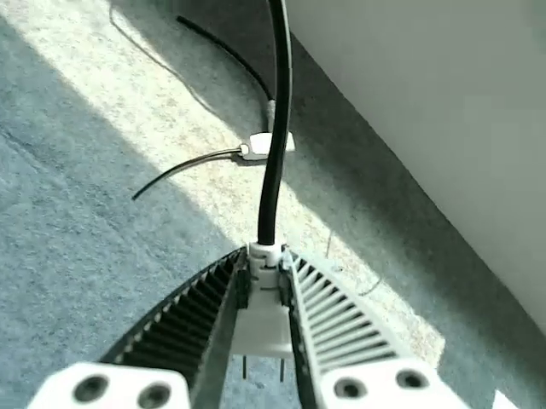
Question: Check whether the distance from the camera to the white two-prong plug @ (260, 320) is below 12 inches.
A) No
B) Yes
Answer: B

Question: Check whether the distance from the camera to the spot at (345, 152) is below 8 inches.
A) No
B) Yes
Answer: A

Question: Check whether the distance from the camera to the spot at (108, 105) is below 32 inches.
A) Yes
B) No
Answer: A

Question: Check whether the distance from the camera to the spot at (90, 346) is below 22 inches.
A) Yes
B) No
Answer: A

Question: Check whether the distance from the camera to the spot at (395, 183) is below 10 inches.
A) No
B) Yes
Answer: A

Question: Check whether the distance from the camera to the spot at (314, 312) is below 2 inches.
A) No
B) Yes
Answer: A

